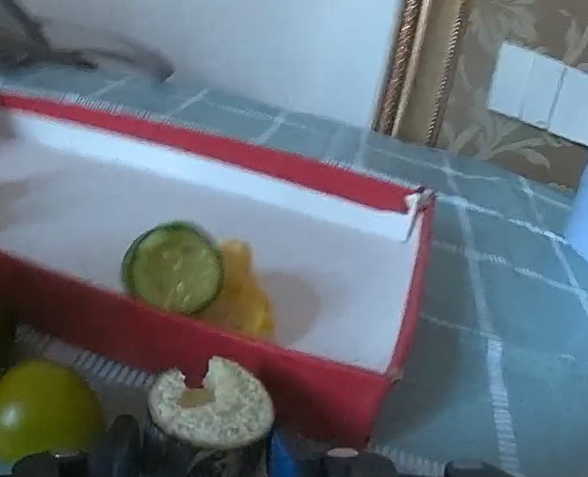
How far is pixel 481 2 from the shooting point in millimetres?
645

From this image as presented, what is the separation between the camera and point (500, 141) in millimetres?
704

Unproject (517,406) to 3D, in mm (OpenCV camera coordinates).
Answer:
(104, 74, 241)

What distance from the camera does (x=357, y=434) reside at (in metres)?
0.19

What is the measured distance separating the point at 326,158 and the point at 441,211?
4.57 inches

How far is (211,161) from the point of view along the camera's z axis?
0.37 m

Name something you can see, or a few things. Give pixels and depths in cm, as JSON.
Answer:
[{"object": "dark eggplant chunk", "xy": [209, 424], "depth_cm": 12.8}]

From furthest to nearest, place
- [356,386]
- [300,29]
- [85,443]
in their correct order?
1. [300,29]
2. [356,386]
3. [85,443]

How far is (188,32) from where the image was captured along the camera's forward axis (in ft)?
2.60

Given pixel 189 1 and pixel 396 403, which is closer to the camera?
pixel 396 403

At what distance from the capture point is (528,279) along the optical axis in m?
0.38

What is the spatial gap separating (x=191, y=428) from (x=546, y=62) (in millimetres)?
688

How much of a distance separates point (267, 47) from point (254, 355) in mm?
682

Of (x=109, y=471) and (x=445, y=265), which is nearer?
(x=109, y=471)

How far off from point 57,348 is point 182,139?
0.659 ft

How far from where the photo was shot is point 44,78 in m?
0.57

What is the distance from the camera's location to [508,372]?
0.26 meters

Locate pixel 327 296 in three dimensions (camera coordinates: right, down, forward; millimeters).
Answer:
(16, 28, 279)
